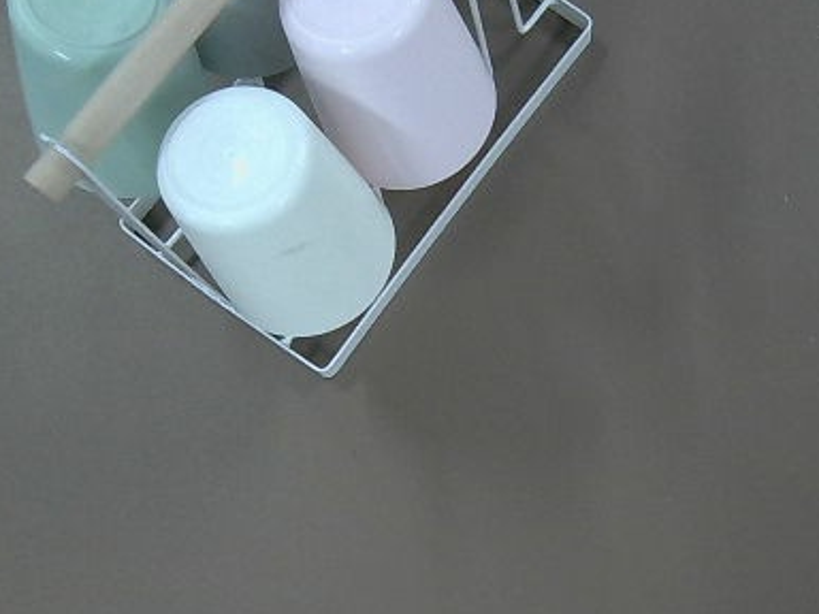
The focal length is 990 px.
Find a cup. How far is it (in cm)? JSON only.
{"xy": [387, 54], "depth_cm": 35.2}
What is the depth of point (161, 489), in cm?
48.1
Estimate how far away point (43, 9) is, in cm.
35.8
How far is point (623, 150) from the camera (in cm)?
50.5
